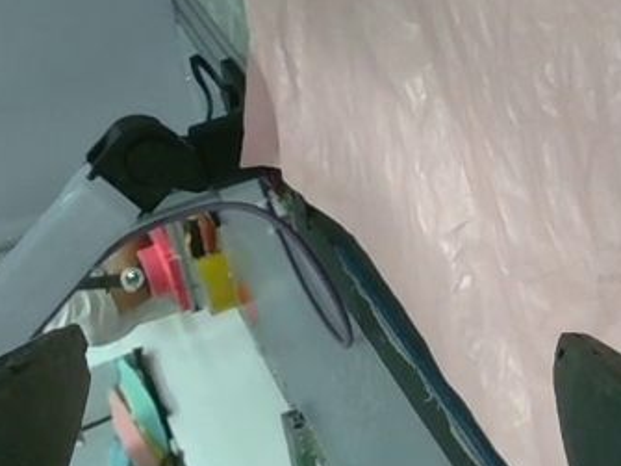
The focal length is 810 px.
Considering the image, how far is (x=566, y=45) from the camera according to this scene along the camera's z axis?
288 millimetres

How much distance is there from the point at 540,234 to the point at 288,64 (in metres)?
0.236

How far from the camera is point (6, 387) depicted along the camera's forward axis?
0.117m

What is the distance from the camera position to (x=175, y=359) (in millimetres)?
3371

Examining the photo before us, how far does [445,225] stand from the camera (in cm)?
42.2

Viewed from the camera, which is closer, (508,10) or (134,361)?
(508,10)

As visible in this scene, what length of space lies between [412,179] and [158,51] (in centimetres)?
61.6

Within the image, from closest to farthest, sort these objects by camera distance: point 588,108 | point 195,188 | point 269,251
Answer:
point 588,108
point 195,188
point 269,251

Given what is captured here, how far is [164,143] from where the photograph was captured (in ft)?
2.211

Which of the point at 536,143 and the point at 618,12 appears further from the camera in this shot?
the point at 536,143

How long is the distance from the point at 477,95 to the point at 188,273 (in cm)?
141.5

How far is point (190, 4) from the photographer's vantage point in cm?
87.9

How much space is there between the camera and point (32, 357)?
12.8 cm

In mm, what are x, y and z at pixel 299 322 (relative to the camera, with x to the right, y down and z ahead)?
(-11, 98, 889)

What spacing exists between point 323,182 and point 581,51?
28.0 cm

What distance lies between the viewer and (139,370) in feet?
11.391

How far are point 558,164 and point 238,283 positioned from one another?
36.16 inches

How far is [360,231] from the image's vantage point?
525 millimetres

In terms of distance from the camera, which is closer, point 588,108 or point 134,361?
point 588,108

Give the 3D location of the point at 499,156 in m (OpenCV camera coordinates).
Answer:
(0.085, -0.034, 0.359)

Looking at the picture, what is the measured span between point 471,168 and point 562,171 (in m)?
0.070

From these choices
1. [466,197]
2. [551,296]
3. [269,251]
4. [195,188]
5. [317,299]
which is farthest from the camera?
[269,251]

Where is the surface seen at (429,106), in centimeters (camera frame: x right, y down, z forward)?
(6.0, -6.3, 40.4)
